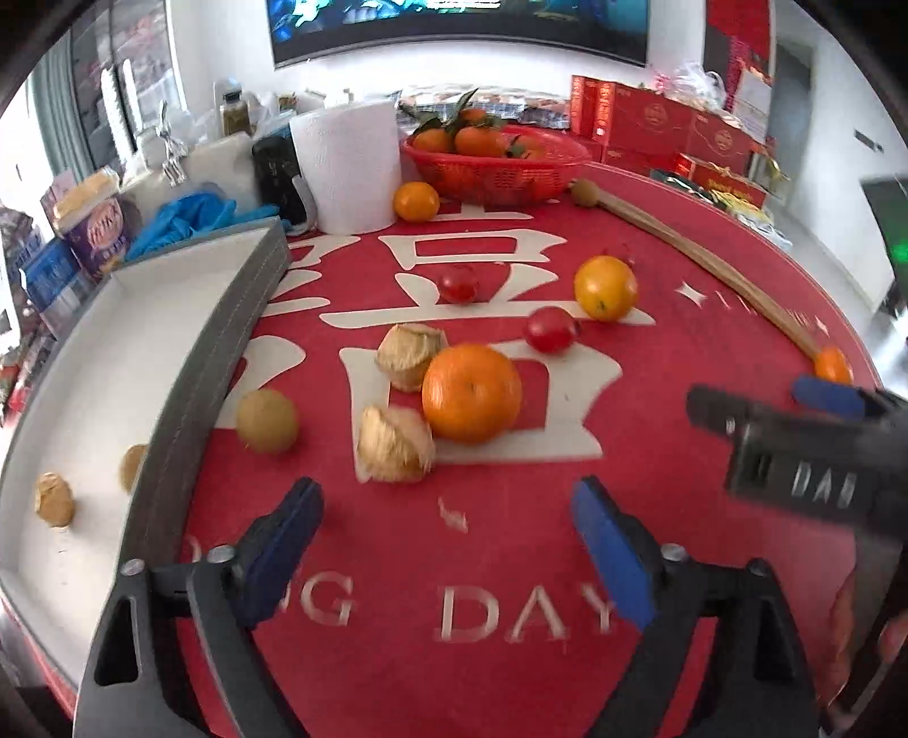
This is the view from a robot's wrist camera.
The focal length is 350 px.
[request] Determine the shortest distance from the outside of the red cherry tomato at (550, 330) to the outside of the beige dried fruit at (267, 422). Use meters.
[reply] 0.100
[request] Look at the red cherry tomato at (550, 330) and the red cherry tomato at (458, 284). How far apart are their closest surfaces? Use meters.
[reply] 0.034
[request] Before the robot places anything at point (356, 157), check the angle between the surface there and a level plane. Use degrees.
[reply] 88
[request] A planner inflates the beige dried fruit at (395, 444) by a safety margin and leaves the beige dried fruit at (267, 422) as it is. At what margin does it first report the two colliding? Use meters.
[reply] 0.029
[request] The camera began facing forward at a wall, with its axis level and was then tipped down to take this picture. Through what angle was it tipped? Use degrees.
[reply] 50
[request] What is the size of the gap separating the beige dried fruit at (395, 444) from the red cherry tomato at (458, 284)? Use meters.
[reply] 0.077
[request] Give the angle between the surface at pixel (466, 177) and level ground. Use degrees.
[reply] 63
